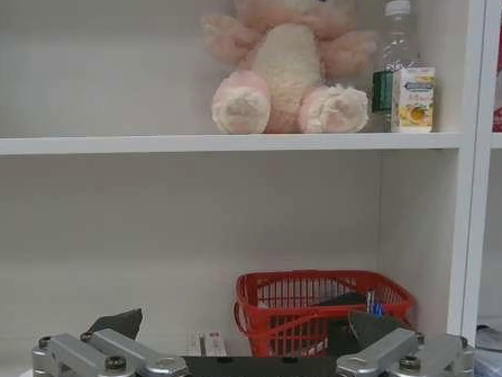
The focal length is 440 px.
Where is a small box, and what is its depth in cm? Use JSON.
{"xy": [413, 83], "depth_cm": 54.3}
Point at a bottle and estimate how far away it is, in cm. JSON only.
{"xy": [399, 53], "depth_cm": 59.6}
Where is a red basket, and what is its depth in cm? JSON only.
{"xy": [281, 317], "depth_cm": 61.2}
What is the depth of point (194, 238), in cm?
76.8
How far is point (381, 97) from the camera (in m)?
0.61
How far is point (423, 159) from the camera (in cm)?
61.1
